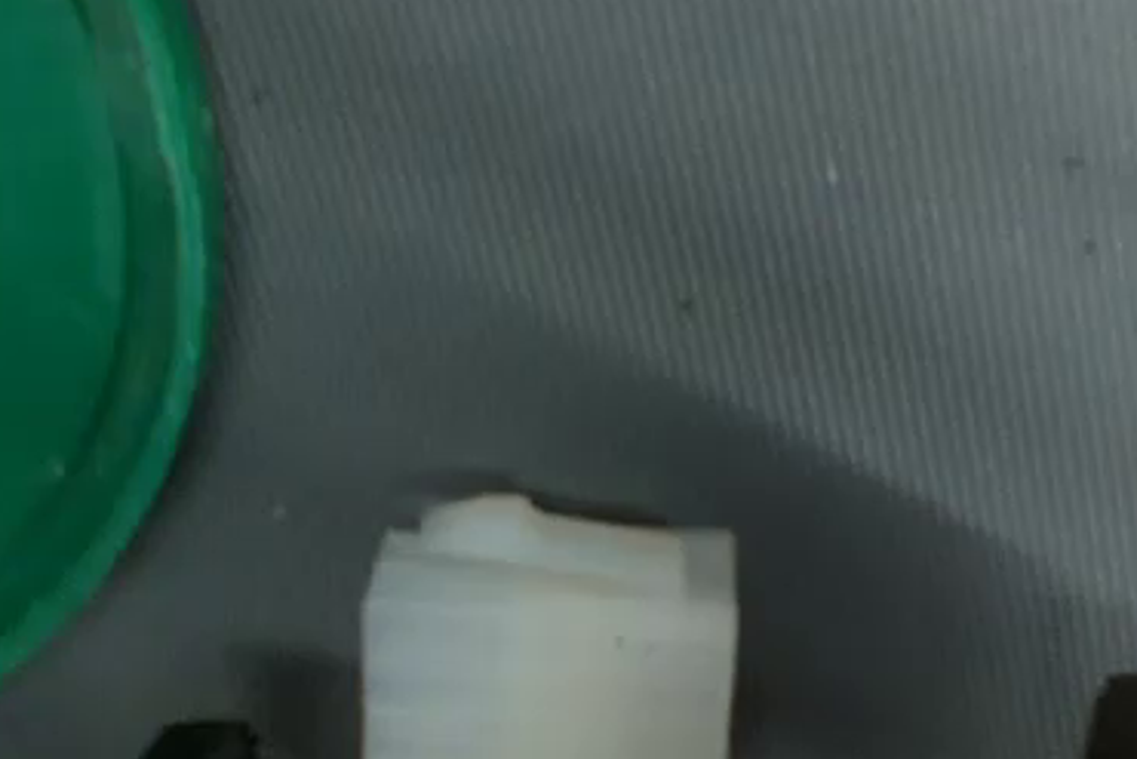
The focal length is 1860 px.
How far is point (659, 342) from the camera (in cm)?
12.4
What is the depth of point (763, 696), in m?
0.133
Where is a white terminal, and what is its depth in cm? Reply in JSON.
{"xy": [545, 652], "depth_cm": 12.0}
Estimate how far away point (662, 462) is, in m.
0.127
